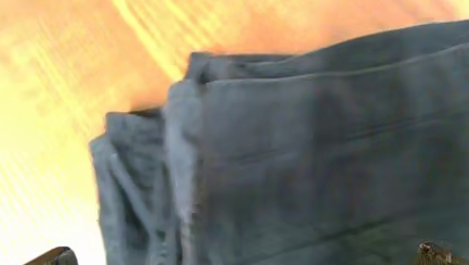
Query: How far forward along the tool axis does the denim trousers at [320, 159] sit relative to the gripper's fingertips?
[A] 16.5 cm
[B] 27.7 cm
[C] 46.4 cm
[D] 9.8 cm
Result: A
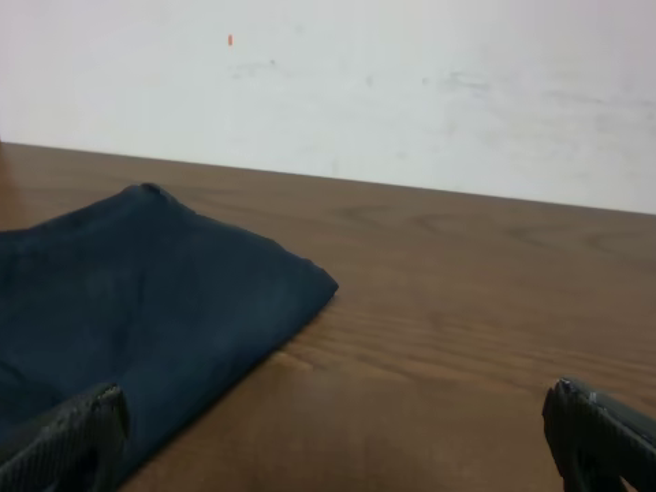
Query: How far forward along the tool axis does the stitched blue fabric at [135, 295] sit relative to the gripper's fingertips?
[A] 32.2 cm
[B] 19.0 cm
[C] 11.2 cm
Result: B
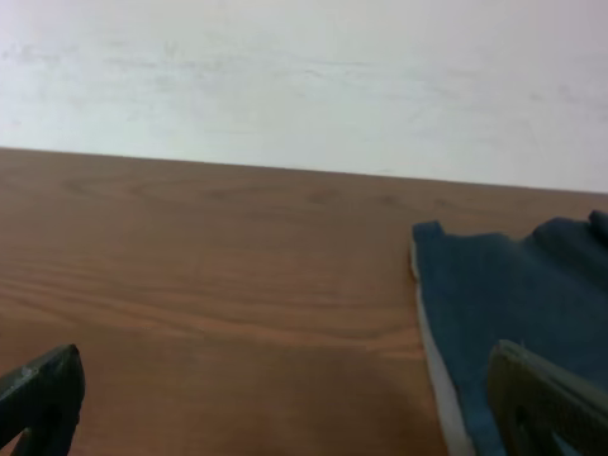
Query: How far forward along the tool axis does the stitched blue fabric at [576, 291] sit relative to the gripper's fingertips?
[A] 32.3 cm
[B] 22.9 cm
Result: B
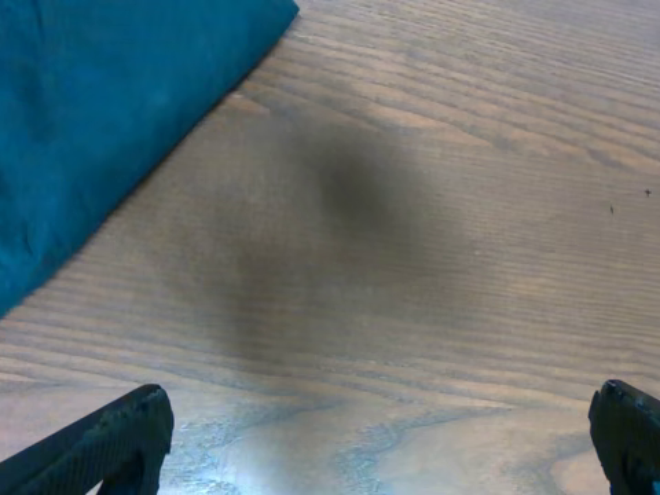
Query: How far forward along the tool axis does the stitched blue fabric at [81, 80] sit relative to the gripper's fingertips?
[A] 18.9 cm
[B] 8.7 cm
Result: A
